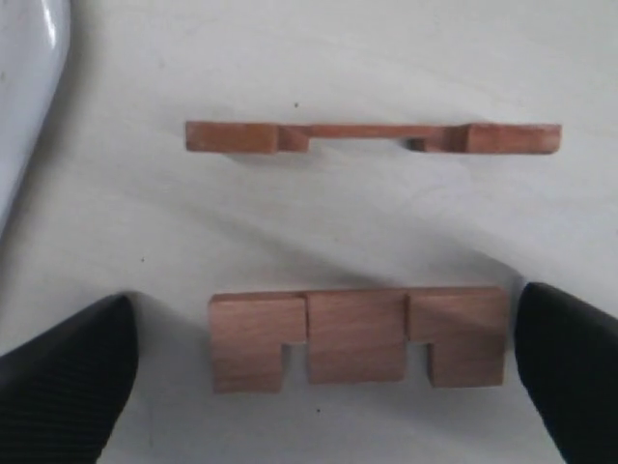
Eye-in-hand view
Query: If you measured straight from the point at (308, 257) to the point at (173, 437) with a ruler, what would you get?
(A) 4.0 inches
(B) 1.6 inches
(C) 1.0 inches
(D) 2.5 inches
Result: (D)
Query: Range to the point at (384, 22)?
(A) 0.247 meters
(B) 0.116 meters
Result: (B)
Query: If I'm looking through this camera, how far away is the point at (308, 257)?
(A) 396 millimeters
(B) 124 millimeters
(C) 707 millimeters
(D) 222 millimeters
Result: (B)
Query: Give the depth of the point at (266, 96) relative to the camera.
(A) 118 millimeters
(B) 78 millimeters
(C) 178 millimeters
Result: (A)
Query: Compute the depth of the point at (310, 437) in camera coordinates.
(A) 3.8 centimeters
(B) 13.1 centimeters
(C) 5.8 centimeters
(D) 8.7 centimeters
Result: (B)
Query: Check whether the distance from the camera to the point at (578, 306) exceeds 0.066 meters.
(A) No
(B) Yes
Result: (B)
